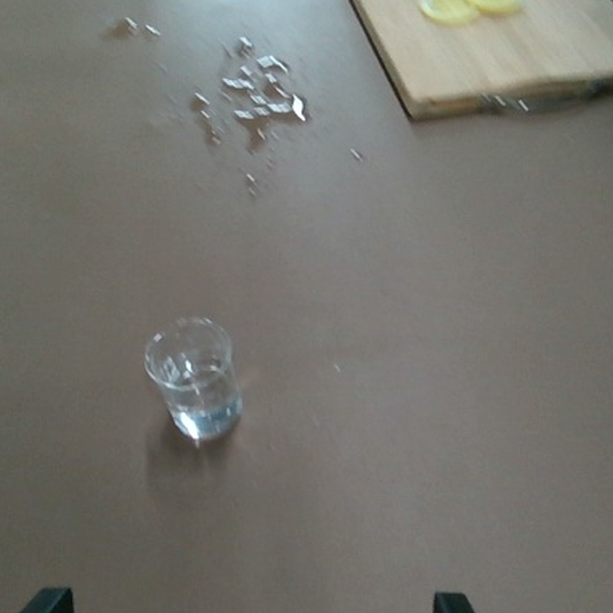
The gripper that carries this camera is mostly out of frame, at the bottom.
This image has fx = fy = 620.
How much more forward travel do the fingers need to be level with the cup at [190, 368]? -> 25.0 cm.
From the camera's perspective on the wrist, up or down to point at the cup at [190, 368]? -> Up.
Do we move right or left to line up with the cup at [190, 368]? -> Left.
